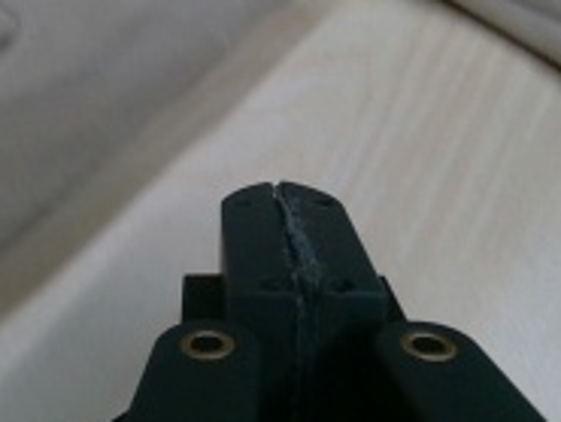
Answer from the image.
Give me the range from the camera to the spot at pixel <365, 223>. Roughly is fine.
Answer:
153 millimeters
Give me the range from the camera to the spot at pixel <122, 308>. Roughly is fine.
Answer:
132 millimeters
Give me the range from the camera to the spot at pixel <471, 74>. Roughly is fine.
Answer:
181 millimeters
